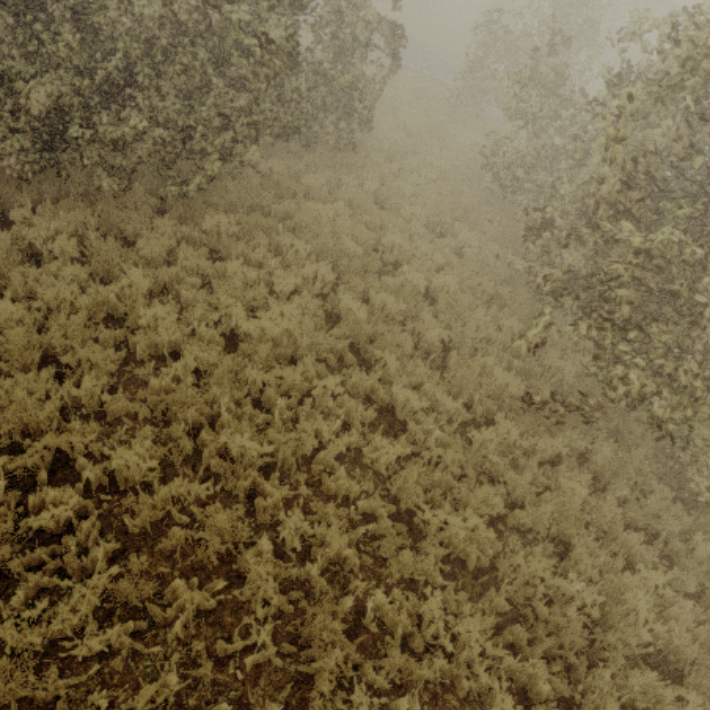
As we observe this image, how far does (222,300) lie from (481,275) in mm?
5329

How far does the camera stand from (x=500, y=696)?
14.7ft

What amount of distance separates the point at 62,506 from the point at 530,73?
1172cm

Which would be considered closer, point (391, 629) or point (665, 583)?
point (391, 629)

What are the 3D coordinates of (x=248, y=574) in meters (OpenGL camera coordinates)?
(-1.05, -2.19, -5.21)

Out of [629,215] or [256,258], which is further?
[256,258]

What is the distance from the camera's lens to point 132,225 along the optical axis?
814cm

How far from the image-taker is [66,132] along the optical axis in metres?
7.50

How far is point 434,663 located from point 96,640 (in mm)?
2949

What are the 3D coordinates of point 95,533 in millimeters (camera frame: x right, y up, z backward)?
(-2361, -1612, -4761)

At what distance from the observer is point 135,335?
688cm

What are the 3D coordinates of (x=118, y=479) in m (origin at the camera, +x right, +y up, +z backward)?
(-2.43, -1.27, -5.35)

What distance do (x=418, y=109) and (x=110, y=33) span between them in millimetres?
11603

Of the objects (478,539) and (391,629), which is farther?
(478,539)

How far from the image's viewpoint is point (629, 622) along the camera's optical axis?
555 cm

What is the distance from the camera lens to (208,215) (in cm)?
842

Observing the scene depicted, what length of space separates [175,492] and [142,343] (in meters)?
2.17

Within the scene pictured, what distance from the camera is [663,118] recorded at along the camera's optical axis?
747 centimetres

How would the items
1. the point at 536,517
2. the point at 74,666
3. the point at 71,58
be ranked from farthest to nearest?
the point at 71,58, the point at 536,517, the point at 74,666

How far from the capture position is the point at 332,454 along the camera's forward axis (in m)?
6.27

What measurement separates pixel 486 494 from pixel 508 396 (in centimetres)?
207

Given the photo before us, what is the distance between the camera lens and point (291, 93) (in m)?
8.91

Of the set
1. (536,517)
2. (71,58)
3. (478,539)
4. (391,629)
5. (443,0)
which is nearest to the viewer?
(391,629)
